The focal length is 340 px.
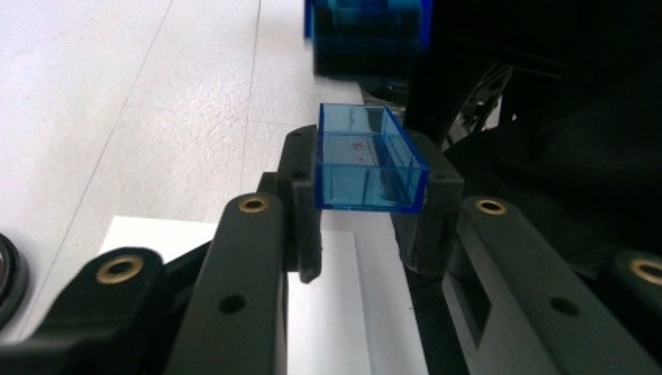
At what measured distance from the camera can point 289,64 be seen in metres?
0.340

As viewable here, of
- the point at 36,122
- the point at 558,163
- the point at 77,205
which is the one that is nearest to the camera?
the point at 77,205

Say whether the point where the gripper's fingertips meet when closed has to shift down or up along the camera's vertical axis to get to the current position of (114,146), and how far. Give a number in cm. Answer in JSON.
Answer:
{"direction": "up", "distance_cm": 2.4}

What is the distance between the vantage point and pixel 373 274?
8.54 inches

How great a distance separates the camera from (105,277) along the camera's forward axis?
0.188ft

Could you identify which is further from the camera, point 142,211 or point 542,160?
point 542,160

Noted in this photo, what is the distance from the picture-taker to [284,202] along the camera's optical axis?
87 millimetres

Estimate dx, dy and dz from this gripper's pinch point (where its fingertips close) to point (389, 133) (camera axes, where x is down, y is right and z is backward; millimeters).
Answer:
(-15, 16, -13)

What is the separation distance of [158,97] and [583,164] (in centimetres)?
34.3

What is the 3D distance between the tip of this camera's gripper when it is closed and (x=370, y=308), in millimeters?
123

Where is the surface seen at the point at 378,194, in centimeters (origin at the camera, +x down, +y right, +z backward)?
(0.2, 1.2, -8.8)

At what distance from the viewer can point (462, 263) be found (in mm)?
82

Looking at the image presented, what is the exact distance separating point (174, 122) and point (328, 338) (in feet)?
0.626

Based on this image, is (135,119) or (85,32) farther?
(85,32)

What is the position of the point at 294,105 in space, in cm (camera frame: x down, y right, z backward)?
(-7.3, -3.3, -30.3)

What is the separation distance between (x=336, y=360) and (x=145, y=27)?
0.337m

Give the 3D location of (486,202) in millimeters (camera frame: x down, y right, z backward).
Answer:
(3, 37, -81)

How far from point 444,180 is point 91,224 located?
200 millimetres

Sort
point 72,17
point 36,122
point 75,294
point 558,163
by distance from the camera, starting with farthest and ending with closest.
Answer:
1. point 72,17
2. point 558,163
3. point 36,122
4. point 75,294

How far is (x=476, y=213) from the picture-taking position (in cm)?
7.7

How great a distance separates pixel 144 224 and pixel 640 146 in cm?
33.9

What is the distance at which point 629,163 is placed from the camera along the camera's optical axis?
0.800 feet

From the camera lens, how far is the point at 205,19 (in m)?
0.356

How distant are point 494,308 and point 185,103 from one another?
10.67 inches

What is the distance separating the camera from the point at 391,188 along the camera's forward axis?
87mm

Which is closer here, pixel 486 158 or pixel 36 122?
pixel 36 122

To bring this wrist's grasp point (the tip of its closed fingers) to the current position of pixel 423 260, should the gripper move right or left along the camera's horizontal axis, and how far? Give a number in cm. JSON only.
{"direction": "right", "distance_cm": 2.1}
